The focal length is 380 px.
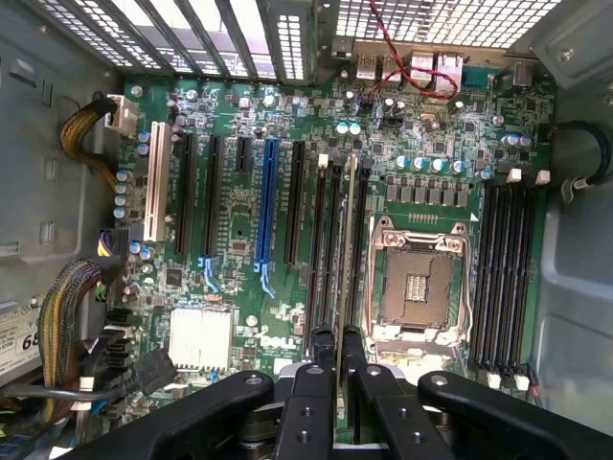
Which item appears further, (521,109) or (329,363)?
(521,109)

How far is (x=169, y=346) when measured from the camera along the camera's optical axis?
27.6 cm

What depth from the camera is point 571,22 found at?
0.650 ft

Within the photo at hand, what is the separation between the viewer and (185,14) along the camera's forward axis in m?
0.20

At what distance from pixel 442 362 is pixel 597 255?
0.411 feet

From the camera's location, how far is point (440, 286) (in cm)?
28.2

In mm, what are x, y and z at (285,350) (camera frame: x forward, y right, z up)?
(288, -15, -88)

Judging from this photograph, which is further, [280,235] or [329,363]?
[280,235]

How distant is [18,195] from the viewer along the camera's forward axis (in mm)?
203

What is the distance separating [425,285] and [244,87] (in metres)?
0.20

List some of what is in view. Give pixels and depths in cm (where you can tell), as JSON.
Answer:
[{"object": "ram", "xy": [348, 240]}, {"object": "socket", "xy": [419, 283], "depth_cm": 28.3}]

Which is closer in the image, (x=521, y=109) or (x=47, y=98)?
(x=47, y=98)

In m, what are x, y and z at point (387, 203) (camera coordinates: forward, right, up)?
(0.283, 0.061, 0.023)

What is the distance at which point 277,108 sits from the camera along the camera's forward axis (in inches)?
11.16

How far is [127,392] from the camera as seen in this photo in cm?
22.3

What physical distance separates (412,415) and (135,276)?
0.26m

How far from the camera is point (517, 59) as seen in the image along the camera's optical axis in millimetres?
252

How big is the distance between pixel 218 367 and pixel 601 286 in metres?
0.26
